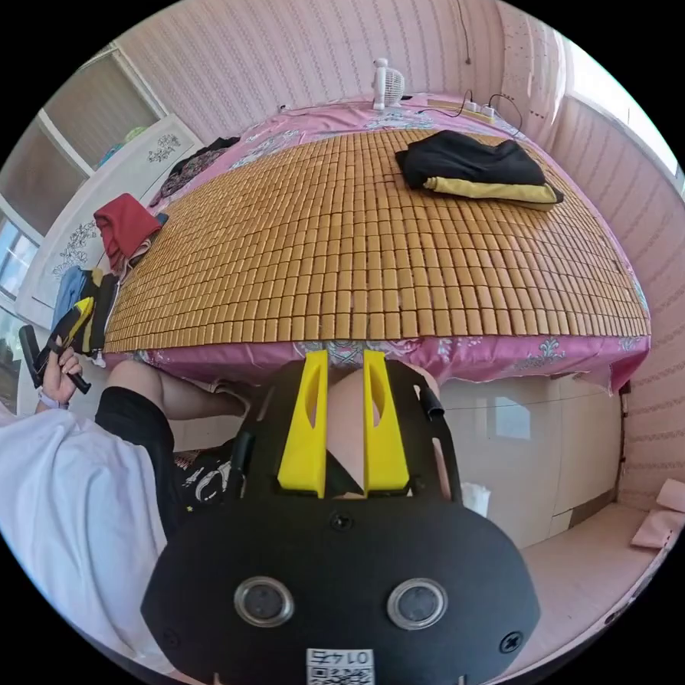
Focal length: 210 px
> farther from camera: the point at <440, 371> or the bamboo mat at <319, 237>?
The bamboo mat at <319, 237>.
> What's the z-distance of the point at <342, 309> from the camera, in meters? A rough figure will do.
0.28 meters.
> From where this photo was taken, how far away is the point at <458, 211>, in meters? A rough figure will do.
0.30 meters.
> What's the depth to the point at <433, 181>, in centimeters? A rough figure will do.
29 centimeters.
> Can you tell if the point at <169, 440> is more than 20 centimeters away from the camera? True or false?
True.
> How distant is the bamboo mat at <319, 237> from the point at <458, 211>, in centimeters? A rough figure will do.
25 centimeters.
